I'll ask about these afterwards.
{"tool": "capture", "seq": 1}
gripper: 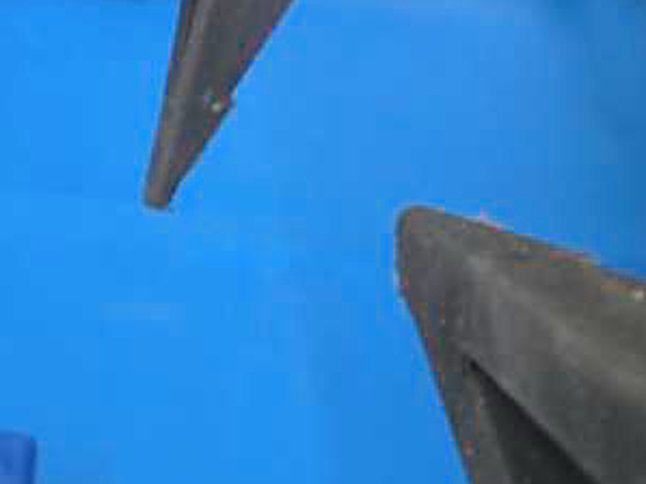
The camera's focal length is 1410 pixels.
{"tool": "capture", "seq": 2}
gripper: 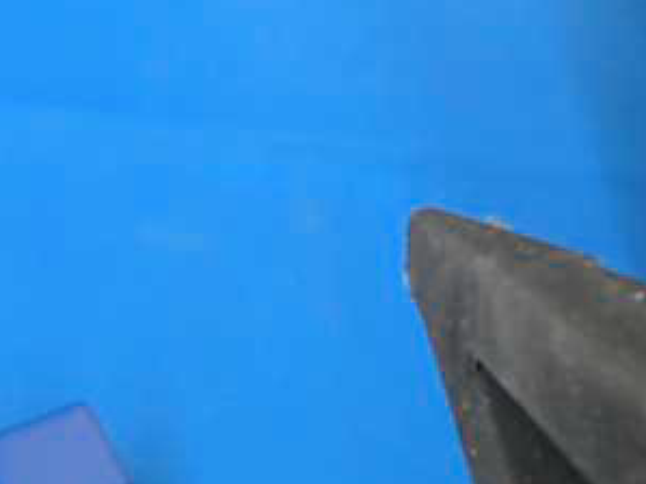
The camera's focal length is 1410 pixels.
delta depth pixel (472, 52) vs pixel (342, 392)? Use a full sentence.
In this image, pixel (472, 52) is behind pixel (342, 392) by roughly 0.140 m.

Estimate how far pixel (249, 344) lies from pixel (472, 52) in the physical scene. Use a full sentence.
Going straight from pixel (472, 52) to pixel (249, 344) covers 0.211 m.

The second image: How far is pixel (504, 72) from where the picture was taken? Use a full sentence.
The z-distance from the camera to pixel (504, 72) is 0.672 m.

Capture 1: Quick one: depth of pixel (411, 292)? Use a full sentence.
By my estimate, pixel (411, 292) is 0.156 m from the camera.

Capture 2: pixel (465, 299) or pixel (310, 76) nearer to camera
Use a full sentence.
Between pixel (310, 76) and pixel (465, 299), the nearer to the camera turns out to be pixel (465, 299).

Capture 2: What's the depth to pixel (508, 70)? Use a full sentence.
The estimated depth of pixel (508, 70) from the camera is 0.673 m.

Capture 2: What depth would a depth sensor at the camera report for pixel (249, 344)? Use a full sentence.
Pixel (249, 344) is at a depth of 0.543 m.

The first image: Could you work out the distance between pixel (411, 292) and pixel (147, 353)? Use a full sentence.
The 3D distance between pixel (411, 292) and pixel (147, 353) comes to 0.383 m.

